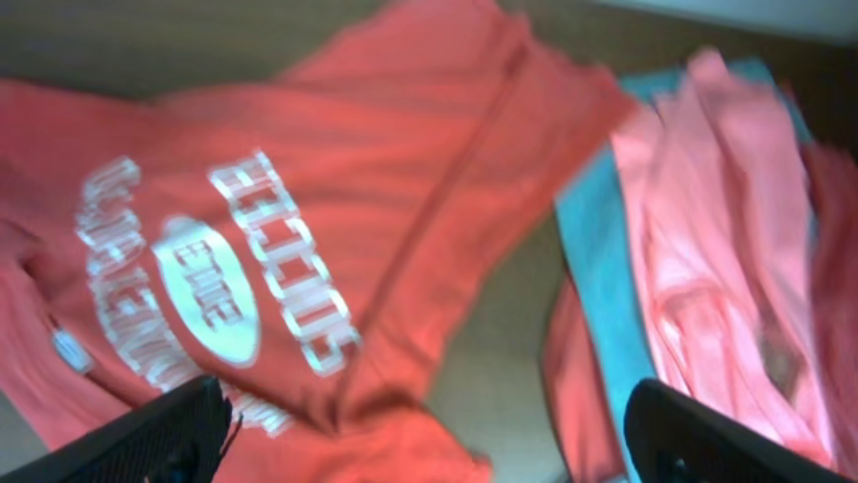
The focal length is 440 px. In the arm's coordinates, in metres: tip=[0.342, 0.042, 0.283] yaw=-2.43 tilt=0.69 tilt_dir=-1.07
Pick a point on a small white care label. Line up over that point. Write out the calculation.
Small white care label: pixel (67, 344)
Where the gripper would land: (367, 362)
Gap right in the picture ≈ -0.236 m
Gap up in the picture ≈ 0.013 m
Picture right, in the arm's axes = (cos(yaw), sin(yaw)) = (cos(-2.43), sin(-2.43)) = (-0.757, -0.653)
Picture up, in the arm's axes = (-sin(yaw), cos(yaw)) = (0.653, -0.757)
Move = gap right × picture right + gap up × picture up = -0.236 × (-0.757, -0.653) + 0.013 × (0.653, -0.757) = (0.187, 0.144) m
New position = tip + move = (0.342, 0.042) + (0.187, 0.144) = (0.529, 0.186) m
Length of the move = √(0.187² + 0.144²) = 0.236 m
Lined up already (within 0.02 m)? 0.236 ≥ 0.02, so no
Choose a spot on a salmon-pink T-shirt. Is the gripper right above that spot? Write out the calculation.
Salmon-pink T-shirt: pixel (260, 230)
Where the gripper would land: (367, 362)
Gap right in the picture ≈ -0.098 m
Gap up in the picture ≈ 0.113 m
Picture right, in the arm's axes = (cos(yaw), sin(yaw)) = (cos(-2.43), sin(-2.43)) = (-0.757, -0.653)
Picture up, in the arm's axes = (-sin(yaw), cos(yaw)) = (0.653, -0.757)
Move = gap right × picture right + gap up × picture up = -0.098 × (-0.757, -0.653) + 0.113 × (0.653, -0.757) = (0.148, -0.022) m
New position = tip + move = (0.342, 0.042) + (0.148, -0.022) = (0.490, 0.020) m
Length of the move = √(0.148² + (-0.022)²) = 0.150 m
Lined up (within 0.02 m)? 0.150 ≥ 0.02, so no
